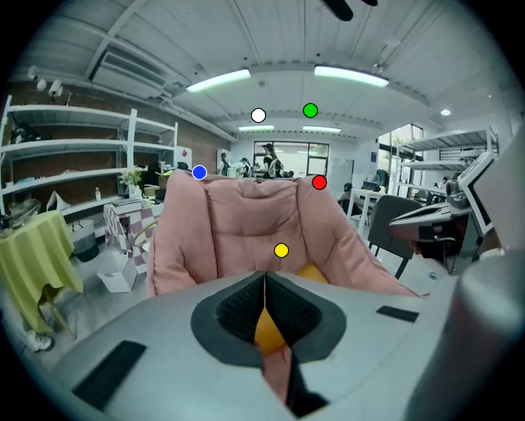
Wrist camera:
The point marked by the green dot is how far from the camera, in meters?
2.96

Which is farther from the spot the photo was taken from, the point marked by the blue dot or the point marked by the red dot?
point marked by the blue dot

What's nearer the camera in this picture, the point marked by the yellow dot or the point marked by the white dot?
point marked by the yellow dot

